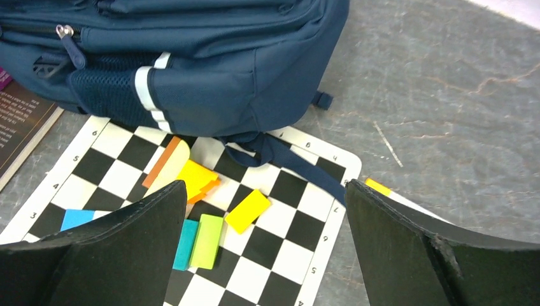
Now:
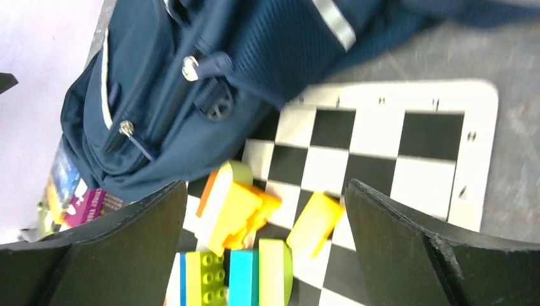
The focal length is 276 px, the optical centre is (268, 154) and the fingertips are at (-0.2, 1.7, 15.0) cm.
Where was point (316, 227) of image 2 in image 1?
[248, 213]
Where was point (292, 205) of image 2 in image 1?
[230, 193]
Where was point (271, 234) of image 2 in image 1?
[205, 210]
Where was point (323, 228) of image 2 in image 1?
[255, 214]
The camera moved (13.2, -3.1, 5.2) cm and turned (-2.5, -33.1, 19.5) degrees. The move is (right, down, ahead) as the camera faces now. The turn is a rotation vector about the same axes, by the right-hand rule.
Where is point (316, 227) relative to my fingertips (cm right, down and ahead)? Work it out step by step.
Match in image 1: (248, 213)
Lens distortion: small
Corrected for the turn = (248, 213) rotated by (2.5, 33.1, -19.5) degrees = (440, 182)
Disparity in x = 440 - 316 = 124 px
Pixels from centre = 440 - 268 = 172 px
Depth = (focal length * move right - pixels from centre * move ahead) / disparity = (276 * 13.2 - 172 * 5.2) / 124 = (3643.2 - 894.4) / 124 = 2748.8 / 124 = 22.2 cm
Right of the camera = (x - centre x) * depth / focal length = (316 - 268) * 22.2 / 276 = 3.9 cm
Down from the camera = (y - centre y) * depth / focal length = (227 - 154) * 22.2 / 276 = 5.9 cm
Offset = (right, down, depth) - fingertips = (3.9, 5.9, 22.2) - (-0.2, 1.7, 15.0) = (4.1, 4.2, 7.2) cm
Is that point where the fingertips would close? no
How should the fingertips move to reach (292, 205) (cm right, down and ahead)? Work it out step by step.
Match in image 1: (230, 193)
Lens distortion: small
Corrected for the turn = (230, 193) rotated by (2.5, 33.1, -19.5) degrees = (410, 166)
Disparity in x = 410 - 292 = 118 px
Pixels from centre = 410 - 268 = 142 px
Depth = (focal length * move right - pixels from centre * move ahead) / disparity = (276 * 13.2 - 142 * 5.2) / 118 = (3643.2 - 738.4) / 118 = 2904.8 / 118 = 24.6 cm
Right of the camera = (x - centre x) * depth / focal length = (292 - 268) * 24.6 / 276 = 2.1 cm
Down from the camera = (y - centre y) * depth / focal length = (205 - 154) * 24.6 / 276 = 4.5 cm
Offset = (right, down, depth) - fingertips = (2.1, 4.5, 24.6) - (-0.2, 1.7, 15.0) = (2.3, 2.8, 9.6) cm
Is that point where the fingertips would close? no
